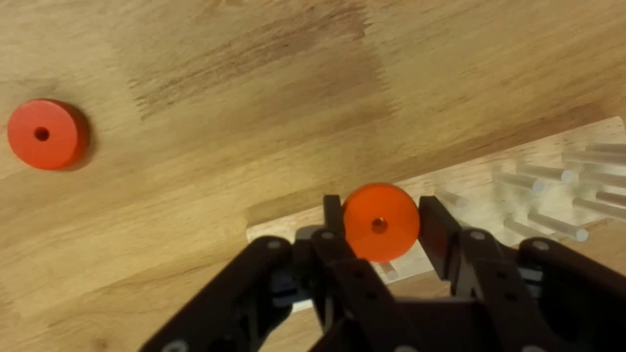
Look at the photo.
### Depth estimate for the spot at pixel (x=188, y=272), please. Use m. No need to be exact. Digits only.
0.21

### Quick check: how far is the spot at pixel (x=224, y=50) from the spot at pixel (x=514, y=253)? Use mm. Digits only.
167

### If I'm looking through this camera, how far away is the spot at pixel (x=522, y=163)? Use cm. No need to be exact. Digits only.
20

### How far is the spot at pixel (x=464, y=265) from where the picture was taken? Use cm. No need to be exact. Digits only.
11

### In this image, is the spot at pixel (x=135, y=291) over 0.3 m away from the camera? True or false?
False

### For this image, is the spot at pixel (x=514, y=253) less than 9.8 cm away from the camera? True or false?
False

